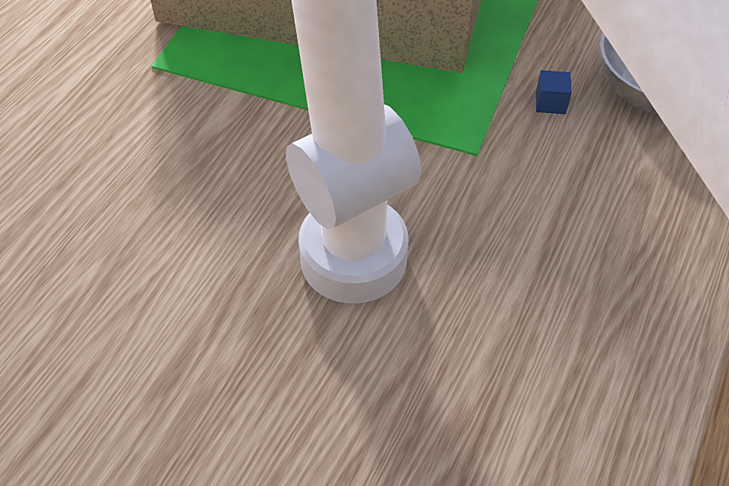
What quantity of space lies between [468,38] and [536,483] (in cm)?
40.3

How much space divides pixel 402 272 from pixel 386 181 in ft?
0.366

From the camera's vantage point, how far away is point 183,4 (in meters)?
0.801

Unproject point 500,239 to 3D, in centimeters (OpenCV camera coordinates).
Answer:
(10.7, -0.3, 67.7)

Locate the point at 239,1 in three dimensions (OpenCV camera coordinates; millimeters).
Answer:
(-114, -220, 782)

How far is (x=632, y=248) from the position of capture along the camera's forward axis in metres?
0.673

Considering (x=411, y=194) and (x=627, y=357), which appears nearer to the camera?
(x=627, y=357)

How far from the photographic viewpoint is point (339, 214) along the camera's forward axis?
21.54 inches

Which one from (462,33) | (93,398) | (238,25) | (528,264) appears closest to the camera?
(93,398)

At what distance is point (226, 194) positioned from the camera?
2.305 ft

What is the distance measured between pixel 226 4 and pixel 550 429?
476mm

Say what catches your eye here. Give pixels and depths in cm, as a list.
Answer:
- block (553, 92): 74.0 cm

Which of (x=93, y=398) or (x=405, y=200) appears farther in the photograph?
(x=405, y=200)

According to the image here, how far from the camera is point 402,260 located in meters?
0.630

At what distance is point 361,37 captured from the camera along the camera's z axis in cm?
47.9

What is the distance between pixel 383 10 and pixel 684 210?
0.306 m

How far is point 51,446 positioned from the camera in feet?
1.879

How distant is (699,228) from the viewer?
685mm
